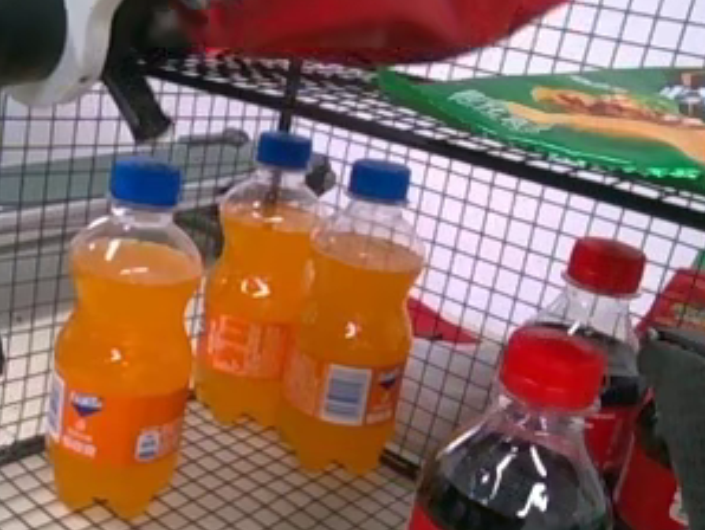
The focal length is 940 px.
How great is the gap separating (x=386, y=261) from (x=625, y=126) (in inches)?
8.10

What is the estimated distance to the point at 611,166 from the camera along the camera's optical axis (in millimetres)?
227

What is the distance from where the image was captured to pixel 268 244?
47.6 cm

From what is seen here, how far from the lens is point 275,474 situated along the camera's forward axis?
0.47 meters

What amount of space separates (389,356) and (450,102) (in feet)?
0.78

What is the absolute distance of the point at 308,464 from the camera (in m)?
0.48

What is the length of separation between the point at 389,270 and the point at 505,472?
0.596ft

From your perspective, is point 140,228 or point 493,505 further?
point 140,228

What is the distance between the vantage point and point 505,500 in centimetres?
28.7

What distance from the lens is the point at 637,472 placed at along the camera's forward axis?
0.37 meters

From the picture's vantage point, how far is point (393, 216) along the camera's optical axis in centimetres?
46.5

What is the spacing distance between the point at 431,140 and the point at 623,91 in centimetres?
10.3

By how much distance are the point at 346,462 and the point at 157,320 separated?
14.9 centimetres

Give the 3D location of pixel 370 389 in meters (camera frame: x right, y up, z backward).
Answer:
(0.008, -0.062, -0.469)

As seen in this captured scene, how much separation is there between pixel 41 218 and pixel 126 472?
0.24 metres

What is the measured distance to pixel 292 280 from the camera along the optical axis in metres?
0.48

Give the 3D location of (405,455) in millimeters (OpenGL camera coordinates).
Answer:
(29, -106, -522)

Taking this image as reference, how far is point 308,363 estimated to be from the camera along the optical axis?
465mm

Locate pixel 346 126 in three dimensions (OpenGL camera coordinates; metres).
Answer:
(-0.002, 0.040, -0.277)
